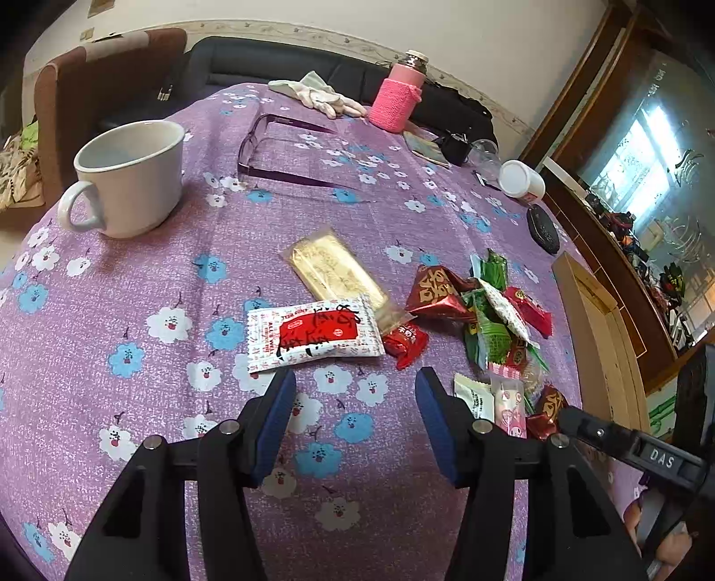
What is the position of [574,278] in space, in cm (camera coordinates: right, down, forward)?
(31.6, -3.2, 30.5)

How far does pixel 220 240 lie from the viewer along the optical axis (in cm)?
17.5

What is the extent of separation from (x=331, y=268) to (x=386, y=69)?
1.57 metres

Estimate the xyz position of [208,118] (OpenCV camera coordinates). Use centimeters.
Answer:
(-20.1, -24.8, 27.4)

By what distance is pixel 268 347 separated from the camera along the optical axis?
140 mm

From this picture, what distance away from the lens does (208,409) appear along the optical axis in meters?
0.11

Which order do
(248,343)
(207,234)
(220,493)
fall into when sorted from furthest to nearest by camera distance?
(207,234)
(248,343)
(220,493)

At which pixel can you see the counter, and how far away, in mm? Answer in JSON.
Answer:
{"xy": [135, 277], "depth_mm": 133}

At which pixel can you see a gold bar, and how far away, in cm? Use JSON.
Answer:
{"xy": [336, 271], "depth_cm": 17.5}

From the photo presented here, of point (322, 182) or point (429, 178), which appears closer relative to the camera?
point (322, 182)

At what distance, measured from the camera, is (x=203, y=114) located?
279 mm

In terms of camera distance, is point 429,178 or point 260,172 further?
point 429,178

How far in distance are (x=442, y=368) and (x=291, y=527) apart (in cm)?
13.7

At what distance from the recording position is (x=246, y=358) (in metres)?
0.14

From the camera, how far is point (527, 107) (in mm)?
1248

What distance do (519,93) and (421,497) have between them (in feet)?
6.89

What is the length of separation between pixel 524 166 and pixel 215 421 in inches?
25.41

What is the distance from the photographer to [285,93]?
437 mm

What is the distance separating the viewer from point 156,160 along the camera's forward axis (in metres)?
0.12
